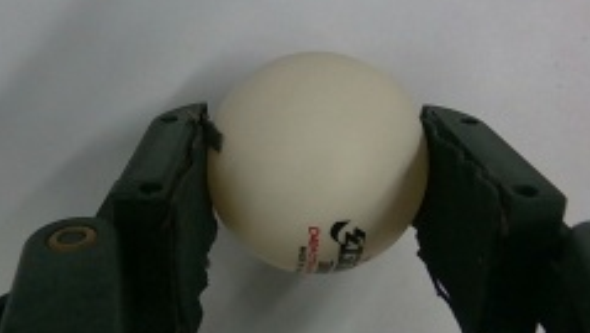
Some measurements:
Q1. What's the camera's distance to the point at (x=146, y=289) (mm)?
A1. 69 mm

Q2. Tell which is farther away: the point at (x=364, y=235) or the point at (x=127, y=136).
A2. the point at (x=127, y=136)

Q3. Quick one: depth of the point at (x=477, y=166) (mm)?
A3. 73 mm

Q4. Between the point at (x=127, y=136) and the point at (x=146, y=289), how far is it (mm)?
A4. 59 mm

Q5. distance camera the point at (x=531, y=312)
Measure in mm.
A5. 69 mm

Q6. How far does the point at (x=477, y=166) sit from the point at (x=531, y=312) (mm)?
A6. 19 mm

Q7. Estimate depth: the point at (x=524, y=240). Measure in mm.
A7. 66 mm

Q8. How far from the camera would you say the point at (x=546, y=196) is (mm)?
A8. 65 mm

